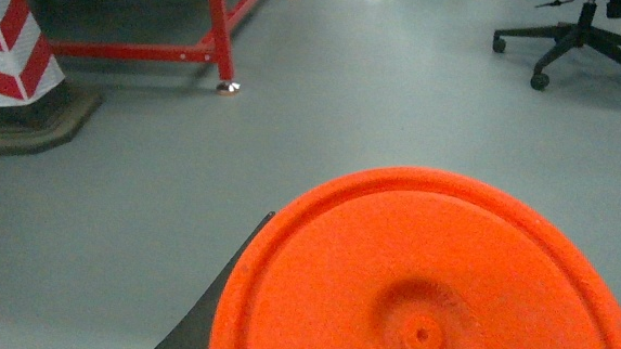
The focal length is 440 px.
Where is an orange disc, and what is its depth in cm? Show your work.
Pixel: (423, 286)
Edge pixels: (230, 275), (598, 275)
Apparent size = 598 − 230 = 368 px
Actual size ≈ 6.1 cm
Distance = focal length × actual size ÷ apparent size = 440 × 6.1 ÷ 368 = 7.3 cm
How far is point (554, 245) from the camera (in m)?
0.07
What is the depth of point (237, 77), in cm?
158.6
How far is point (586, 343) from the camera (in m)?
0.07
